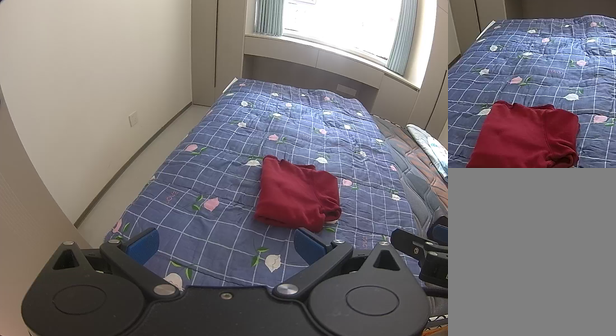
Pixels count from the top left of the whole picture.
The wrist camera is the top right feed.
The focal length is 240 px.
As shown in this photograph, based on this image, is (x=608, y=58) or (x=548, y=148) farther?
(x=608, y=58)

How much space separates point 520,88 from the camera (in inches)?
34.36

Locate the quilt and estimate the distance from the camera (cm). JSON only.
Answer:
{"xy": [560, 80], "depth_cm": 90.6}

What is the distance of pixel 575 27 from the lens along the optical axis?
55.74 inches

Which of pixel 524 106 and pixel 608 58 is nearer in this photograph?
pixel 524 106

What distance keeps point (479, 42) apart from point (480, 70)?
35.3 centimetres

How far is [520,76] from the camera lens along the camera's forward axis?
0.95m

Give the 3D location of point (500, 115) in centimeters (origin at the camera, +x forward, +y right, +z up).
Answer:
(67.3, -9.1, -9.0)

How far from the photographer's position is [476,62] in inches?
42.50

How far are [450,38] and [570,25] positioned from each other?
1282mm

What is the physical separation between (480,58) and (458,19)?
132.8cm

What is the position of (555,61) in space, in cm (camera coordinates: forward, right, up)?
(104.9, 10.3, 10.0)

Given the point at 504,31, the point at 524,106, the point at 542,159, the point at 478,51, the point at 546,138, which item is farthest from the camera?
the point at 504,31

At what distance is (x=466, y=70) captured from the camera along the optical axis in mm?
1020

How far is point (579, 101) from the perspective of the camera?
78.4cm

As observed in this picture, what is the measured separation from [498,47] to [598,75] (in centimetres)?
55.5

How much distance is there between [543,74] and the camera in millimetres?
952

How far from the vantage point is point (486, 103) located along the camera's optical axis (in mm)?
803
